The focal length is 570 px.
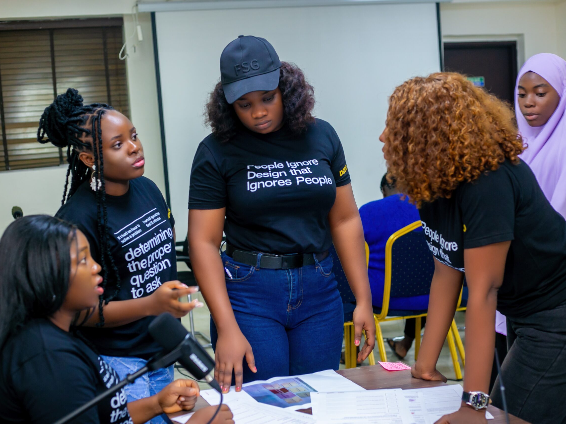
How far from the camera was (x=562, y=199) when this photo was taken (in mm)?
2032

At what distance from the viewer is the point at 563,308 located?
127 centimetres

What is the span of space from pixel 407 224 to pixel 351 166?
7.40 ft

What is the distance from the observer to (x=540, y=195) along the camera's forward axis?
1.22 meters

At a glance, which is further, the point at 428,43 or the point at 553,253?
the point at 428,43

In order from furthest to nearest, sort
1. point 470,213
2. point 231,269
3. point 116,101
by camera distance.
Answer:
point 116,101 > point 231,269 > point 470,213

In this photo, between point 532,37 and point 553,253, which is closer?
point 553,253

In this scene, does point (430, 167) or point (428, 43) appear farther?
point (428, 43)

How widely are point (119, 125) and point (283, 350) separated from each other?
0.72 meters

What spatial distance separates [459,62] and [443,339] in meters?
4.66

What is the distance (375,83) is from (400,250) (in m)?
2.63

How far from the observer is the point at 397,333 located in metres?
3.95

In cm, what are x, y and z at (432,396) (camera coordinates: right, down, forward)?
(34, 42, 129)

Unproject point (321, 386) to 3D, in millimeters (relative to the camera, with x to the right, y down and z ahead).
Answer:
(92, 419, 1359)

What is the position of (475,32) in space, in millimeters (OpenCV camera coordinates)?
(1824, -1703, 5390)

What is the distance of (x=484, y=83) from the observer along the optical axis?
18.3ft

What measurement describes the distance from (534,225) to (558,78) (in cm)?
106

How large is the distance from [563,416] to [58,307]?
1.13m

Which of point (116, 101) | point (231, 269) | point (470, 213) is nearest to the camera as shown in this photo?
point (470, 213)

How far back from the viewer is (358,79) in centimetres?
495

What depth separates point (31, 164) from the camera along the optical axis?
4790 millimetres

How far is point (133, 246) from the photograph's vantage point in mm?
1385

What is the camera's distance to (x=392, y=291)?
2.82 meters
